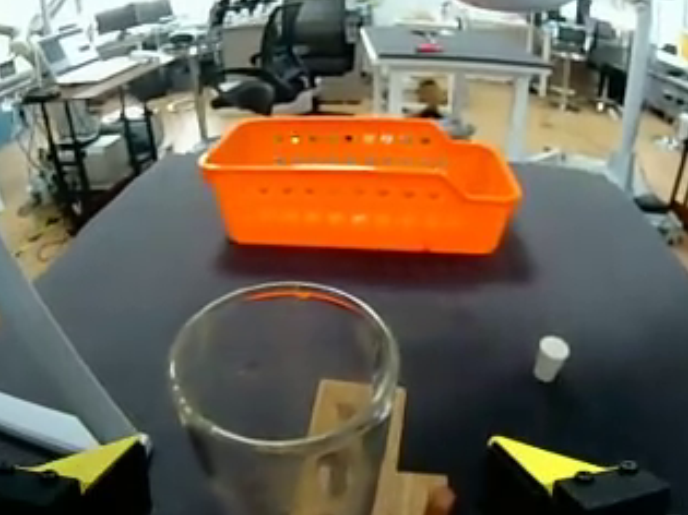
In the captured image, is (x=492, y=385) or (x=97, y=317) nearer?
(x=492, y=385)

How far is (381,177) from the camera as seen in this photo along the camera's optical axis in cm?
38.5

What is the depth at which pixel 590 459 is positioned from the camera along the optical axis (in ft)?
0.785

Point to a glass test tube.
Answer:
[278, 382]

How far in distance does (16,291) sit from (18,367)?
18.7cm

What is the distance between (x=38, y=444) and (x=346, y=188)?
31.3 centimetres

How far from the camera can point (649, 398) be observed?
0.900 ft

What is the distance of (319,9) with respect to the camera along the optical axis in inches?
115.02

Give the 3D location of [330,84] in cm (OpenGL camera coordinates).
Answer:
(-9.3, 143.2, -364.1)

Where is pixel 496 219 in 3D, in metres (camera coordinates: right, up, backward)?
(0.138, 0.035, -0.402)

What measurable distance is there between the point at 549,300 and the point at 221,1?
7.824ft

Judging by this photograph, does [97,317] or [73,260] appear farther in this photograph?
[73,260]

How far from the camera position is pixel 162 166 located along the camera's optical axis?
645 millimetres

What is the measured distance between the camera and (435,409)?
0.283 meters

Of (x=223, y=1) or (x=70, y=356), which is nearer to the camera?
(x=70, y=356)

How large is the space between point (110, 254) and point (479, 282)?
367 millimetres

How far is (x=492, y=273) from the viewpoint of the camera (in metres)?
0.406

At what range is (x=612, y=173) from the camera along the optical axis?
7.041 ft
